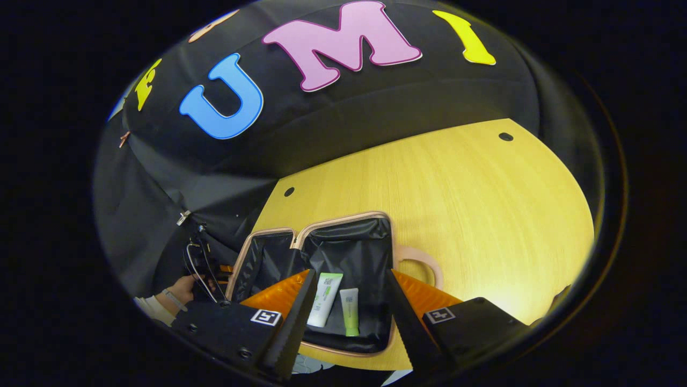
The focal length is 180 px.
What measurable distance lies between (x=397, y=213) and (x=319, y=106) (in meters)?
0.414

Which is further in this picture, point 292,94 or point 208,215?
point 208,215

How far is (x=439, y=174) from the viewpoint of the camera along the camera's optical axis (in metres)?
0.422

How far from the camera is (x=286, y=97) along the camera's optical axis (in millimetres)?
404

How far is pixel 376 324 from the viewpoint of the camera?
0.222 metres

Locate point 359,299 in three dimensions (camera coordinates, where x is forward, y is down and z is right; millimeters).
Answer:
(278, 223, 30)

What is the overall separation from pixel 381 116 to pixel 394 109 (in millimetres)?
52

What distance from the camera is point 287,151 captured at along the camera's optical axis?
0.620 m

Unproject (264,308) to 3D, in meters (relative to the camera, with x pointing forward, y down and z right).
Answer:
(0.078, 0.079, -0.050)

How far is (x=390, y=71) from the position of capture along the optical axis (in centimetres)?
33.6

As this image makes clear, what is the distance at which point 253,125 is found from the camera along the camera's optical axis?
47.5cm

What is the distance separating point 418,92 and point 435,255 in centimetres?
50.4

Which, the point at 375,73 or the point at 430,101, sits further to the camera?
the point at 430,101

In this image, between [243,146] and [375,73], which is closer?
[375,73]

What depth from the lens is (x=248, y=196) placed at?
0.780 meters

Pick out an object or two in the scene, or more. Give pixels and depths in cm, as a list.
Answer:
- smaller green tube [349, 312]: 25.5 cm
- white-and-green tube [324, 293]: 30.0 cm

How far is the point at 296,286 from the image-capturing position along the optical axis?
11.6 cm

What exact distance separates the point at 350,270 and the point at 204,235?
0.677 m
